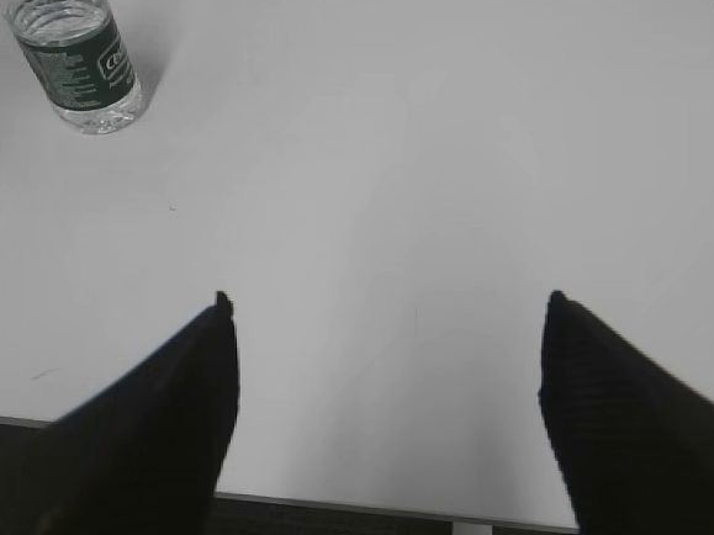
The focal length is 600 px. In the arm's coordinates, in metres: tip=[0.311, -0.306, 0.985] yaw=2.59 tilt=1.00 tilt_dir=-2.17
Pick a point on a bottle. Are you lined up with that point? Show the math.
Bottle: at (56, 8)
Spot straight below the gripper: (353, 502)
Offset right in the image ≈ -0.178 m
Offset up in the image ≈ 0.252 m
Image right, in the arm's axes = (cos(yaw), sin(yaw)) = (cos(2.59), sin(2.59)) = (-0.852, 0.524)
Image up, in the arm's axes = (-sin(yaw), cos(yaw)) = (-0.524, -0.852)
Move = offset right × image right + offset up × image up = -0.178 × (-0.852, 0.524) + 0.252 × (-0.524, -0.852) = (0.020, -0.308) m
Target = tip + move = (0.311, -0.306) + (0.020, -0.308) = (0.331, -0.614) m
Length of the move = √(0.020² + (-0.308)²) = 0.309 m
Lined up (within 0.02 m)? 0.309 ≥ 0.02, so no
